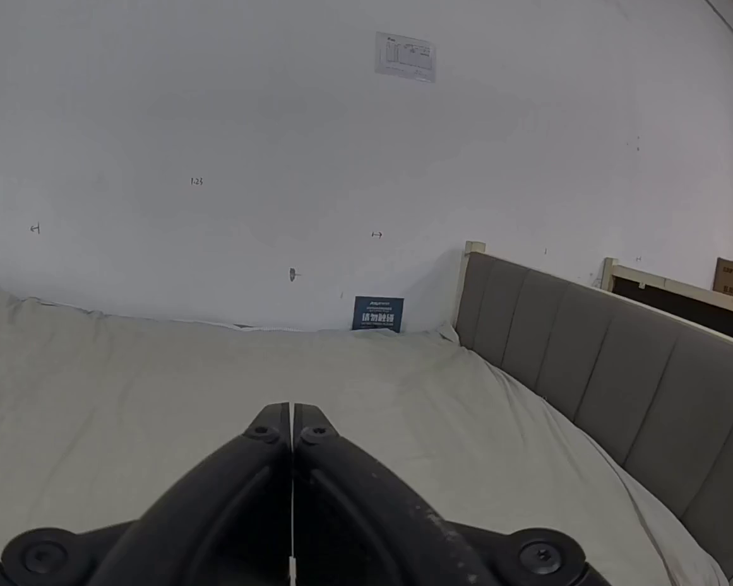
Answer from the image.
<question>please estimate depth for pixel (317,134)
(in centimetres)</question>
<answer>106.1 centimetres</answer>
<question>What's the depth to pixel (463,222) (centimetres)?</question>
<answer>125.6 centimetres</answer>
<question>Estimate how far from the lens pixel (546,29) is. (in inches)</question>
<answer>45.3 inches</answer>
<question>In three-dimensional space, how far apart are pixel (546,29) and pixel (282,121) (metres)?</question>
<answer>1.224 metres</answer>
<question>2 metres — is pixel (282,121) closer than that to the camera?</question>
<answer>Yes</answer>
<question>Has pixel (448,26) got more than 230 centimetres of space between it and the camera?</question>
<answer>No</answer>
